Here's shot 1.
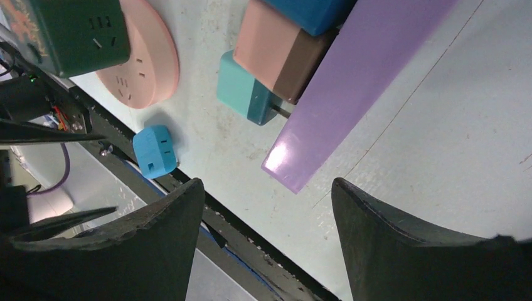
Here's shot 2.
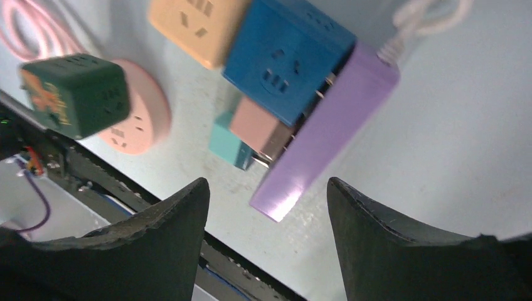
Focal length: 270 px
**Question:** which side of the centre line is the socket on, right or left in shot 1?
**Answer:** left

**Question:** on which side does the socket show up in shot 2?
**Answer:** left

